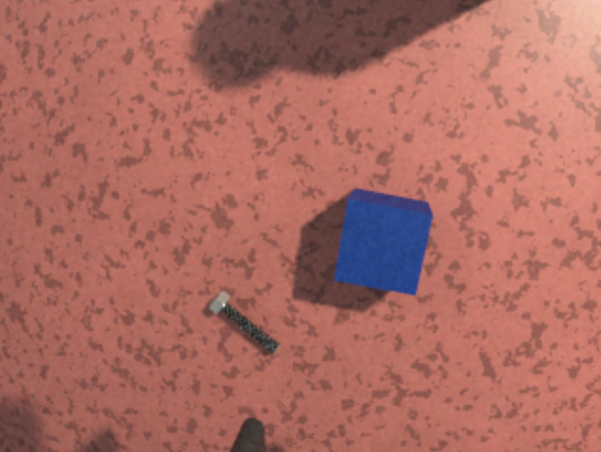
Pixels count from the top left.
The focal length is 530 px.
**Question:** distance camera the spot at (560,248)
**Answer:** 19.5cm

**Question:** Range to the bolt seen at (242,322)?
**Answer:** 21.8cm

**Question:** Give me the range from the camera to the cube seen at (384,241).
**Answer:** 17.8cm

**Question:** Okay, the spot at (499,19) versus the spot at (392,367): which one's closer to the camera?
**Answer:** the spot at (499,19)

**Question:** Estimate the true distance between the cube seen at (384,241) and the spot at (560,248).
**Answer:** 7.7cm

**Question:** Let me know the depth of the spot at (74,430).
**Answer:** 25.6cm

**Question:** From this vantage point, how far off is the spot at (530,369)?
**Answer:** 20.6cm

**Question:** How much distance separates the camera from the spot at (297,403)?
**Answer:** 22.8cm

